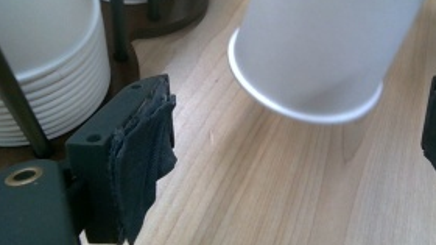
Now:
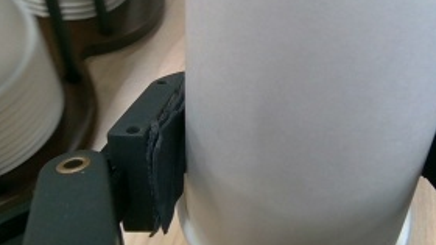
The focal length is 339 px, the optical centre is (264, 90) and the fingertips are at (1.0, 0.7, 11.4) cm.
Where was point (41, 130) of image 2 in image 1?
[91, 100]
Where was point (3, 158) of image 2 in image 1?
[59, 121]
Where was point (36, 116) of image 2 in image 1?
[90, 86]
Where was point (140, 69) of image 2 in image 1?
[182, 56]
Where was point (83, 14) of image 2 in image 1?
out of view
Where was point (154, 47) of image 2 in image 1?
[196, 37]
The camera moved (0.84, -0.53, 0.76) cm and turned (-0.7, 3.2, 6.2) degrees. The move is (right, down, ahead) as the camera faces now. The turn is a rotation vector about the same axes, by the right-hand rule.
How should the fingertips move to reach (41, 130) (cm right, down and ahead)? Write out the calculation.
Match in image 1: (91, 100)
Lens distortion: small
With the camera's turn undone = (91, 100) rotated by (0.7, -3.2, -6.2) degrees = (69, 116)
Parallax in x = 69 - 41 = 28 px
Pixels from centre = 69 - 264 = -195 px
Depth = (focal length · move right - pixels from centre · move ahead) / parallax = (339 · 0.84 - (-195) · 0.76) / 28 = (284.76 - (-148.2)) / 28 = 432.96 / 28 = 15.5 cm
Right of the camera = (x - centre x) · depth / focal length = (41 - 264) · 15.5 / 339 = -10.2 cm
Down from the camera = (y - centre y) · depth / focal length = (130 - 90) · 15.5 / 339 = 1.8 cm
Offset = (right, down, depth) - fingertips = (-10.2, 1.8, 15.5) - (1.0, 0.7, 11.4) = (-11.2, 1.1, 4.1) cm
Between the fingers? no
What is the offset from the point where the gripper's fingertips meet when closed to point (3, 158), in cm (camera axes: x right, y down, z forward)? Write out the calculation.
Match in image 1: (59, 121)
Lens distortion: small
With the camera's turn undone = (59, 121) rotated by (0.7, -3.2, -6.2) degrees = (37, 142)
Parallax in x = 37 - 3 = 34 px
Pixels from centre = 37 - 264 = -227 px
Depth = (focal length · move right - pixels from centre · move ahead) / parallax = (339 · 0.84 - (-227) · 0.76) / 34 = (284.76 - (-172.52)) / 34 = 457.28 / 34 = 13.4 cm
Right of the camera = (x - centre x) · depth / focal length = (3 - 264) · 13.4 / 339 = -10.3 cm
Down from the camera = (y - centre y) · depth / focal length = (158 - 90) · 13.4 / 339 = 2.7 cm
Offset = (right, down, depth) - fingertips = (-10.3, 2.7, 13.4) - (1.0, 0.7, 11.4) = (-11.3, 2.0, 2.0) cm
Between the fingers? no
